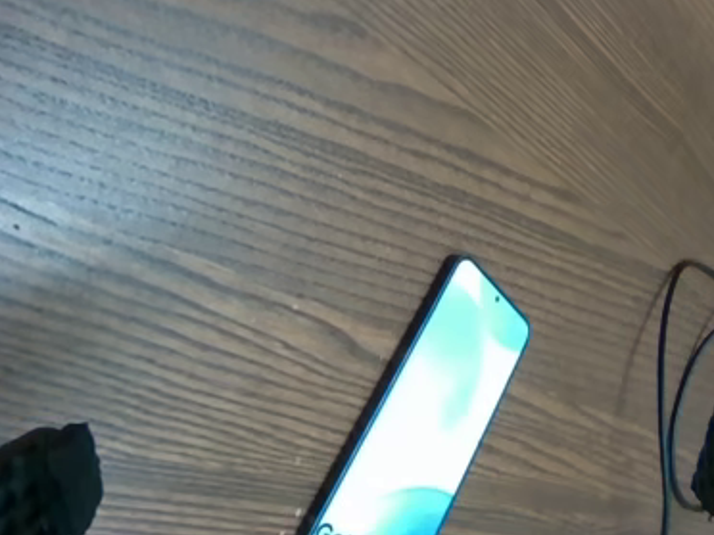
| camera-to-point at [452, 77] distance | 0.305 meters |
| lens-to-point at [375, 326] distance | 0.286 meters |
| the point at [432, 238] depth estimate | 0.304 meters |
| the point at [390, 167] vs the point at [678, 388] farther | The point at [678, 388] |
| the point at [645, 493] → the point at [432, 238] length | 0.308 meters |
